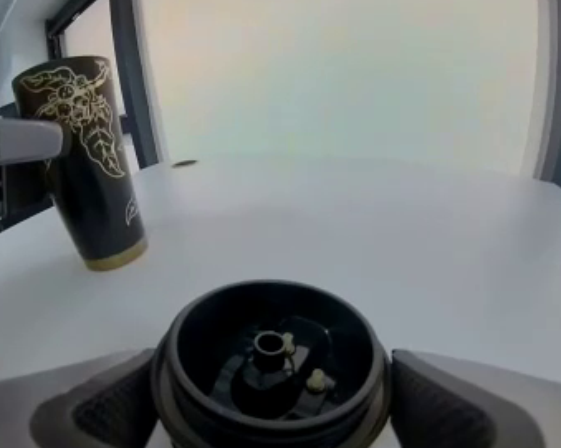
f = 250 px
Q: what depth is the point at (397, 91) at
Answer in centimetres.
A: around 69.5 centimetres
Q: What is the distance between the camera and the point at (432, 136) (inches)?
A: around 27.9 inches
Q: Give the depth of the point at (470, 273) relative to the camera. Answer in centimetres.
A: around 16.8 centimetres
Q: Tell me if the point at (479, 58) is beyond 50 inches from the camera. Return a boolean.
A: false
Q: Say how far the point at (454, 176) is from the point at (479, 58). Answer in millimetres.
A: around 526 millimetres
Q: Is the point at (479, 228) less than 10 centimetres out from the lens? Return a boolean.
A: false
